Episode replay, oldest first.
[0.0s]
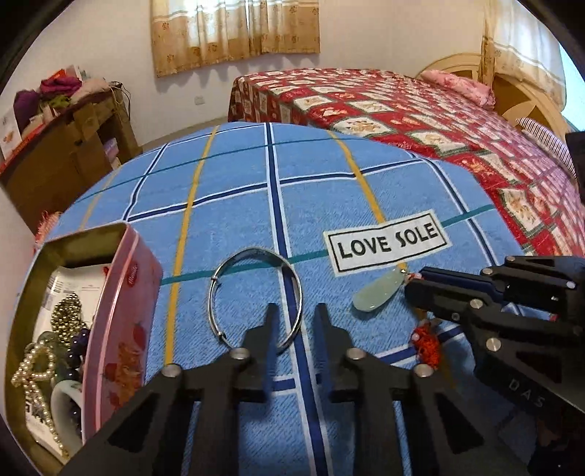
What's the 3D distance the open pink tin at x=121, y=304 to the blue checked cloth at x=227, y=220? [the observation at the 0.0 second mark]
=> 10.3 cm
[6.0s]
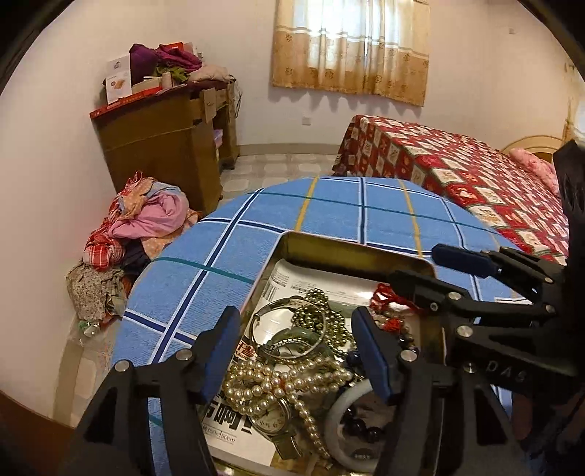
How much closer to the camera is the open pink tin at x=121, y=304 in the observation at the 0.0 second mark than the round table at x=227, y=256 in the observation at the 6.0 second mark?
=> 13.5 cm
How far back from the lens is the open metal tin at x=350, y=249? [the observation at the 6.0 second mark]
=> 20.0 cm
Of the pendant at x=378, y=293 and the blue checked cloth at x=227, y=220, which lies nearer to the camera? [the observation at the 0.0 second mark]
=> the pendant
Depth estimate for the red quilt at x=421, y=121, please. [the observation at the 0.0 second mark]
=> 34.9 cm
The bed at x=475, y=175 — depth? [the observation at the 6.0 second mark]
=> 50.0 cm
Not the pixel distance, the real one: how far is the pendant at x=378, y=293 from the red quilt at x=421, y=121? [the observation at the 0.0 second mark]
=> 42.2 cm
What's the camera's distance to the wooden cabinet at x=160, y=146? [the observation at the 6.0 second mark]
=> 84.2 cm
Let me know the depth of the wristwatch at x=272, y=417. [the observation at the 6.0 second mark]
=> 11.6 cm
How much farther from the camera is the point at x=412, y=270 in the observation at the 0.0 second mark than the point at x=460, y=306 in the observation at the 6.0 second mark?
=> 5.3 cm
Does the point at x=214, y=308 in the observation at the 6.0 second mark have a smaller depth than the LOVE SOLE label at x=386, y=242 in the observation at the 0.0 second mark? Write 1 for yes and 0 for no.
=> 0
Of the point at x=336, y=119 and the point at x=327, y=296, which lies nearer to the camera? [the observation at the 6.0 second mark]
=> the point at x=327, y=296
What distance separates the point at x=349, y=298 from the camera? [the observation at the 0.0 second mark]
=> 13.0 cm
